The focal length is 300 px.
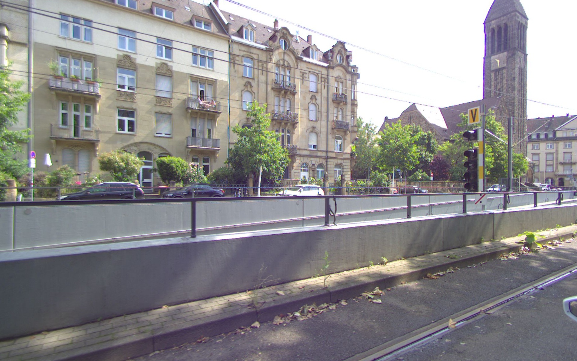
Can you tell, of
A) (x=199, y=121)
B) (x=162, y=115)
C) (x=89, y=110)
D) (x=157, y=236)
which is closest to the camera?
(x=157, y=236)

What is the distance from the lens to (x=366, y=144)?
60.0m

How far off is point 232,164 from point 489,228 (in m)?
22.9

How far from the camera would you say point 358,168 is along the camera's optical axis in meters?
66.7

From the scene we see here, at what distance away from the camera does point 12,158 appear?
72.5ft

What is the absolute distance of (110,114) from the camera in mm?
25784

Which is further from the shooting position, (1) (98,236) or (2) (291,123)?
(2) (291,123)

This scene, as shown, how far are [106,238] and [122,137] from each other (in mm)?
19854

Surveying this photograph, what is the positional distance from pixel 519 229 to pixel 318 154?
101 feet

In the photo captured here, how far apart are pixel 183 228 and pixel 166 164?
15.6 meters

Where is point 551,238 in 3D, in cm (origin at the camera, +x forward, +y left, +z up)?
(748, -659, -136)

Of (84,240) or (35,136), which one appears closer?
(84,240)

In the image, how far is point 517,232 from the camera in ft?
24.7

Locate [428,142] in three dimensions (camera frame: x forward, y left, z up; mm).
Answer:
(54672, -25477, 7208)

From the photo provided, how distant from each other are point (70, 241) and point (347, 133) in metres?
36.0

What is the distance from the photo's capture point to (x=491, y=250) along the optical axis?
6.02 metres

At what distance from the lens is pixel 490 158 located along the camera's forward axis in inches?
2010

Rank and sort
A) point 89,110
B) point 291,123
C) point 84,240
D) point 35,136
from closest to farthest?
point 84,240 < point 35,136 < point 89,110 < point 291,123

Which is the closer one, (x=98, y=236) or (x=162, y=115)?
(x=98, y=236)

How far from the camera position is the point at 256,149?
2232 cm

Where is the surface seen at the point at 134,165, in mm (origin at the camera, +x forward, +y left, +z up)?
(21940, 11556, 1200)

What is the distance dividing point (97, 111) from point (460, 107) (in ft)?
90.7

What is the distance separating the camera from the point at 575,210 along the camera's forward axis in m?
10.6
